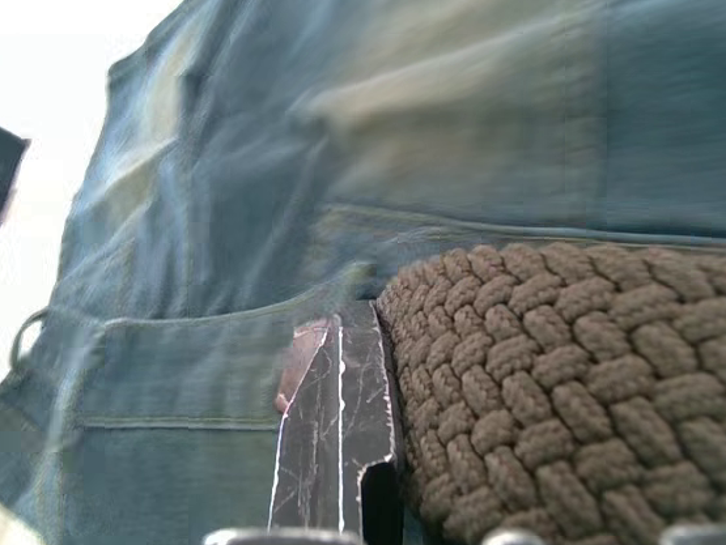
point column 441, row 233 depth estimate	14 centimetres
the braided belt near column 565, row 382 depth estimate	6 centimetres
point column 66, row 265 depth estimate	39 centimetres
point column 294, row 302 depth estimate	17 centimetres
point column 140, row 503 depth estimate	18 centimetres
